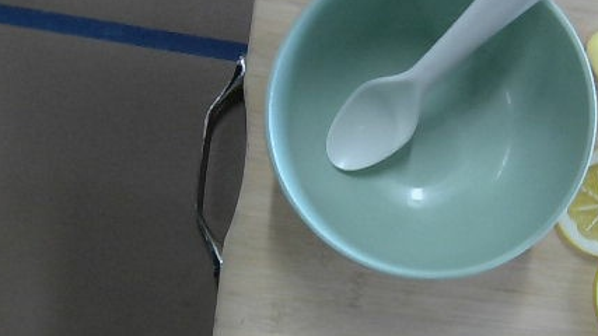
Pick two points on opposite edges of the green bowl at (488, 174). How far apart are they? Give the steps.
Physical size ~ 13.5 cm
Edges: (297, 20), (561, 211)
Apparent size = sqrt((561 - 297)**2 + (211 - 20)**2) = 326 px
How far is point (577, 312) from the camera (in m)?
0.349
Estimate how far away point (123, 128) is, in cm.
33.9
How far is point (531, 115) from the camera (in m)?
0.300
